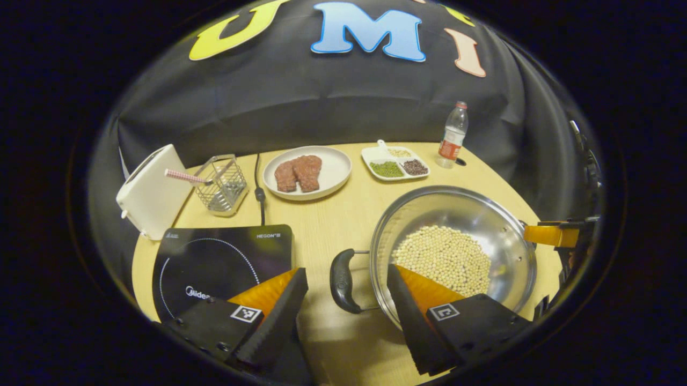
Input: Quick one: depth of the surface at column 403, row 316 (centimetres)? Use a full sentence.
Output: The surface at column 403, row 316 is at a depth of 8.0 cm.
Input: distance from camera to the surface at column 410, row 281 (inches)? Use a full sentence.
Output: The camera is separated from the surface at column 410, row 281 by 4.3 in.
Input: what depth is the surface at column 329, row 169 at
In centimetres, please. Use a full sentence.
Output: Along the camera's viewing axis, the surface at column 329, row 169 is 42.7 cm out.
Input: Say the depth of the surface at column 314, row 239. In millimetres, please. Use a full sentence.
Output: The estimated depth of the surface at column 314, row 239 from the camera is 269 mm.
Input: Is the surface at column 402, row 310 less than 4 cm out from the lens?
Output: No.
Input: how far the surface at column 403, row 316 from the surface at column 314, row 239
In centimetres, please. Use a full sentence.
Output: Going straight from the surface at column 403, row 316 to the surface at column 314, row 239 covers 20.9 cm.
